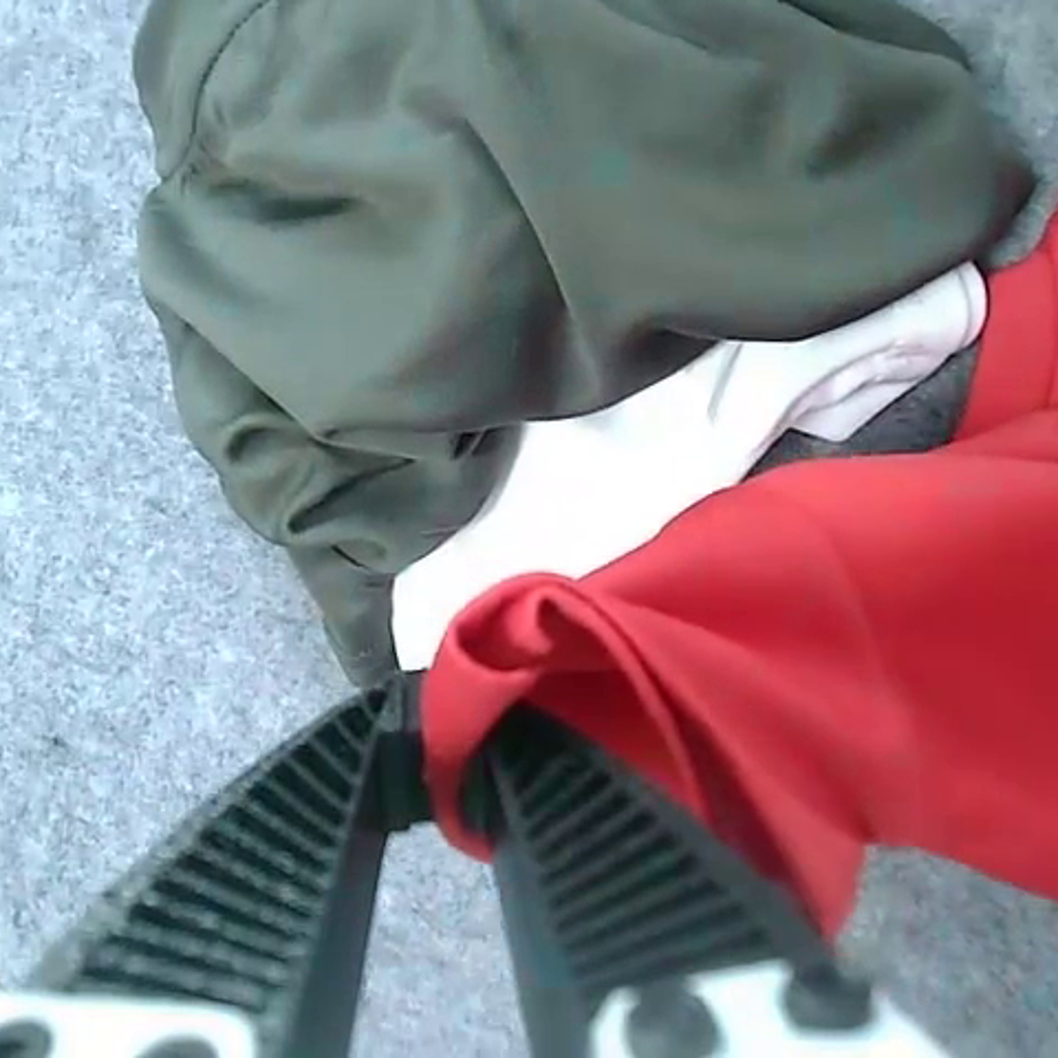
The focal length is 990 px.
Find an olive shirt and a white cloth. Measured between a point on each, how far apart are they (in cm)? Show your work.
Olive shirt: at (444, 221), depth ~ 20.7 cm
White cloth: at (596, 483), depth ~ 23.9 cm
Offset in the image plane ~ 6.3 cm
Depth offset = 23.9 - 20.7 = 3.2 cm
Distance = sqrt(offset in the image plane**2 + depth offset**2) = sqrt(6.3**2 + 3.2**2) = 7.1 cm
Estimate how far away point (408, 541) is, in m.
0.244
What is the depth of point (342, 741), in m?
0.116
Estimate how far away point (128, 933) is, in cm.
8.5
